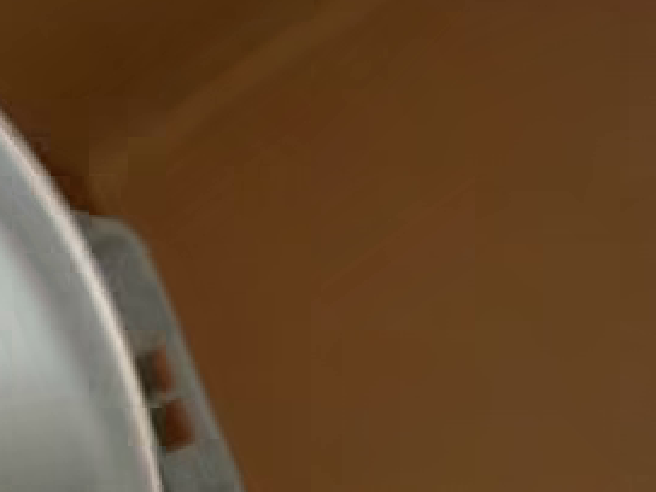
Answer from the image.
Prompt: The spot at pixel (652,191) is how far from the camera?
Response: about 49.1 centimetres

Prompt: Distance of the spot at pixel (416,324) from the lens?
Response: about 52.1 centimetres

Prompt: Which is at less depth: the spot at pixel (189,208) or the spot at pixel (13,13)?
Response: the spot at pixel (13,13)

Prompt: How far does the camera sit from the spot at pixel (442,27)?
Response: about 53.1 centimetres

Prompt: What distance is the spot at pixel (616,302) from the camera at?
Response: about 49.2 centimetres

Prompt: depth of the spot at pixel (215,295)
Response: about 56.0 centimetres

